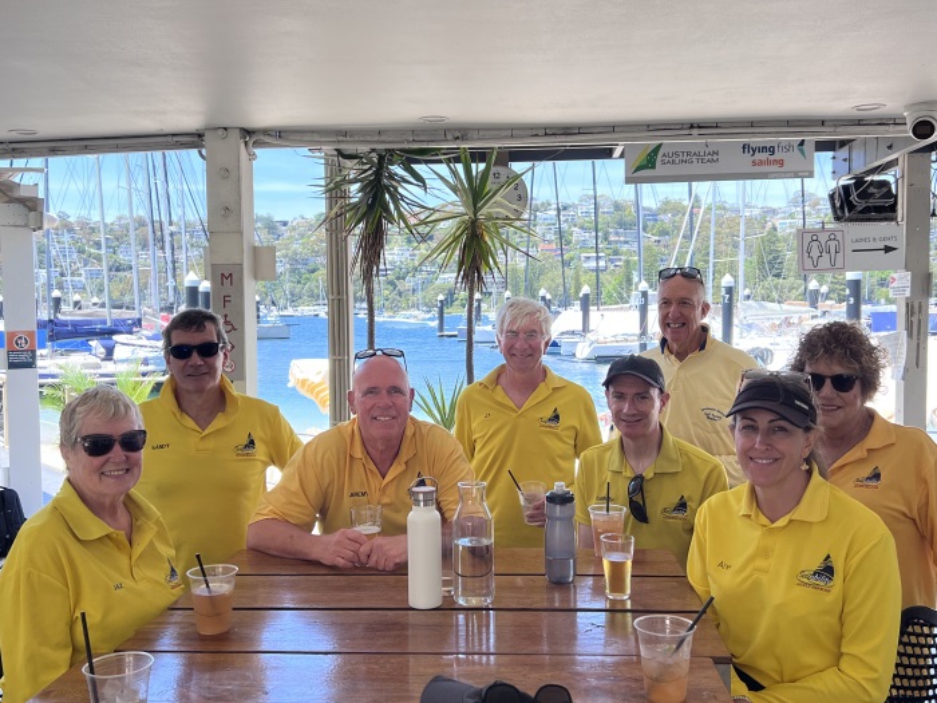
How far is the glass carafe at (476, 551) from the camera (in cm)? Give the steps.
Edges: (473, 479), (473, 607)
Actual span ≈ 34.0 cm
Apparent span = 607 − 479 = 128 px
Focal length ≈ 860 px
Distance from the camera = focal length × actual span ÷ apparent span = 860 × 34.0 ÷ 128 = 228.4 cm
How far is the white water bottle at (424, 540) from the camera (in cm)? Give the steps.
Edges: (424, 485), (424, 609)
Actual span ≈ 32.3 cm
Apparent span = 609 − 485 = 124 px
Distance from the camera = focal length × actual span ÷ apparent span = 860 × 32.3 ÷ 124 = 224.0 cm
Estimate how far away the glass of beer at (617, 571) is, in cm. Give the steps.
Edges: (617, 533), (617, 601)
Actual span ≈ 17.9 cm
Apparent span = 601 − 533 = 68 px
Distance from the camera = focal length × actual span ÷ apparent span = 860 × 17.9 ÷ 68 = 226.4 cm
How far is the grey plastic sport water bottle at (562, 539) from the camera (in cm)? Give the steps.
Edges: (560, 482), (559, 584)
Actual span ≈ 28.6 cm
Apparent span = √((560 − 559)² + (584 − 482)²) = 102 px
Distance from the camera = focal length × actual span ÷ apparent span = 860 × 28.6 ÷ 102 = 241.1 cm
